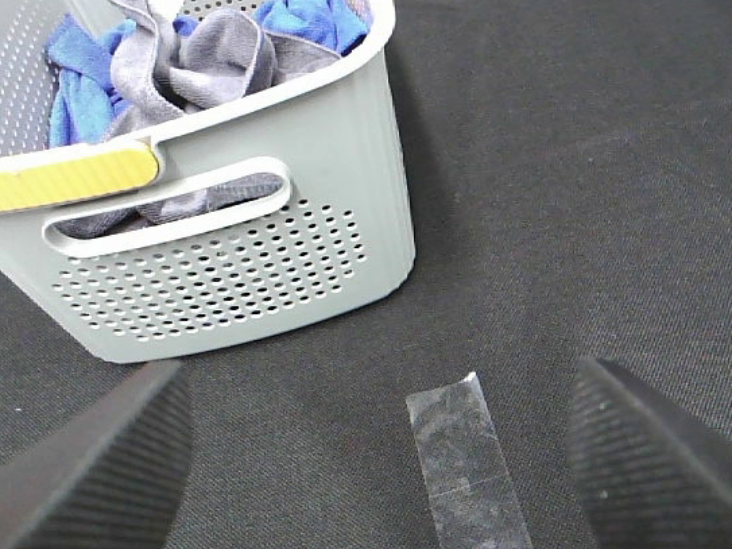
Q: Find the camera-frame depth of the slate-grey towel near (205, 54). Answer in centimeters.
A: 47.9
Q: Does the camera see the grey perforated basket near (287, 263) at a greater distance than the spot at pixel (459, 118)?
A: No
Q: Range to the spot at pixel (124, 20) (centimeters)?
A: 60.3
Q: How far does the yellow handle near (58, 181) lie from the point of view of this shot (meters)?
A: 0.292
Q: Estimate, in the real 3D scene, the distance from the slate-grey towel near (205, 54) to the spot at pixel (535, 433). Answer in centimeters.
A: 34.1
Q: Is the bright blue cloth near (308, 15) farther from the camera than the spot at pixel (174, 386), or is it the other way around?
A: bright blue cloth near (308, 15)
